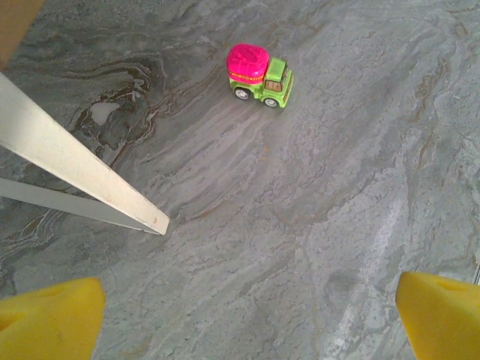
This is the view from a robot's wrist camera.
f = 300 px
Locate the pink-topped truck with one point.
column 259, row 75
